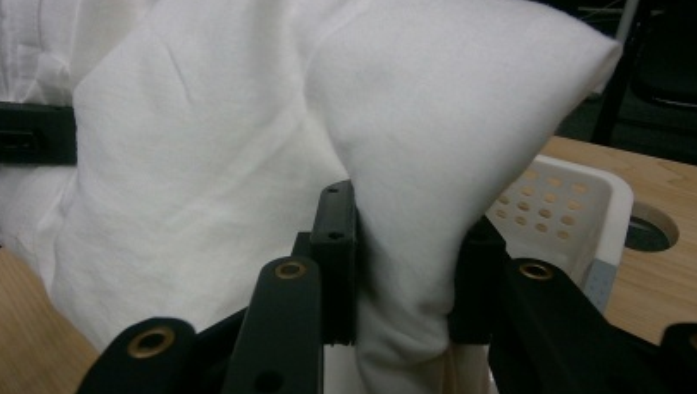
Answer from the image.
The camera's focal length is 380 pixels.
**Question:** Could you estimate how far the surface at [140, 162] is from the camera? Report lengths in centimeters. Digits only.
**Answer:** 12.6

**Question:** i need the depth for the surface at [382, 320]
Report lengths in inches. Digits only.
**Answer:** 3.3

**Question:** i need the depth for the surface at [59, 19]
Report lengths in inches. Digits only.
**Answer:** 5.8

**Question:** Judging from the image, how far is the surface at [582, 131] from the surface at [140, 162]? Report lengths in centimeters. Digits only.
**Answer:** 140.1

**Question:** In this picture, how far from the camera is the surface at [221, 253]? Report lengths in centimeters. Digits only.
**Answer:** 11.3

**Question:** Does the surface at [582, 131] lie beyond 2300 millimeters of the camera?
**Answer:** no

